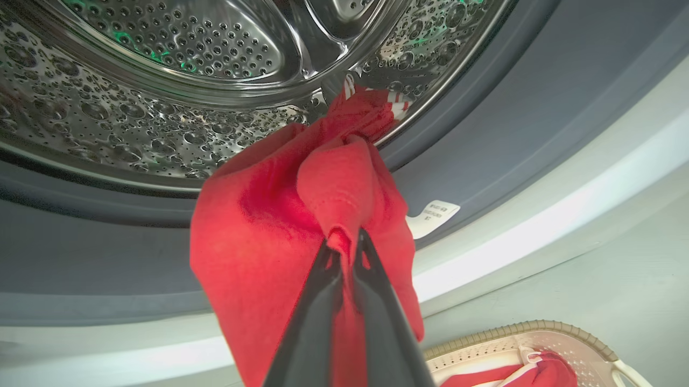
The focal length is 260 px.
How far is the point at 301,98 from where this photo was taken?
0.391m

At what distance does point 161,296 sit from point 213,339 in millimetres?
87

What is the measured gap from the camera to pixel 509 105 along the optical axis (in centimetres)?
12.1

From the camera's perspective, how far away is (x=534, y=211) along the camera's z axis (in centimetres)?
17.3

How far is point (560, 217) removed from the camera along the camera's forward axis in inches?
6.68

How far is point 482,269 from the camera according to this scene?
19.5cm

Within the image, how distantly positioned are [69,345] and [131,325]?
0.034m

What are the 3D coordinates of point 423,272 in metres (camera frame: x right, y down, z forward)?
(0.064, 0.064, 0.206)

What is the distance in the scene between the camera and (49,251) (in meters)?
0.101

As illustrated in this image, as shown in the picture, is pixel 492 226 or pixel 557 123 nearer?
pixel 557 123

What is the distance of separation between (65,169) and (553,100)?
234 mm

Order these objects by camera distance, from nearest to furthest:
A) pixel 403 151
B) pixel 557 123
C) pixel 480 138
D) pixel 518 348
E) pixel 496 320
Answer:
pixel 557 123 → pixel 480 138 → pixel 403 151 → pixel 518 348 → pixel 496 320

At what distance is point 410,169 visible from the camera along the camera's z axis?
150mm

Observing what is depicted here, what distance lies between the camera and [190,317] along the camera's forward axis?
0.149 meters

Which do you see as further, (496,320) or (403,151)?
(496,320)

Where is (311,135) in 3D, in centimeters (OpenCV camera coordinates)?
(-1.8, -3.3, 15.9)

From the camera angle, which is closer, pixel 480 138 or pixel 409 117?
pixel 480 138

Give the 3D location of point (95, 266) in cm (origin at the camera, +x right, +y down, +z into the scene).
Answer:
(-10.5, 3.2, 10.8)

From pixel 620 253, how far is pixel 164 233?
1.775 ft

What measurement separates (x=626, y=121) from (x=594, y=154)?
2.3 cm

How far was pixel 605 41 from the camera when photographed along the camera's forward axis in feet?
0.289

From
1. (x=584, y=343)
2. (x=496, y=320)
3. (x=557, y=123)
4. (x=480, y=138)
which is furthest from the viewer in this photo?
(x=496, y=320)
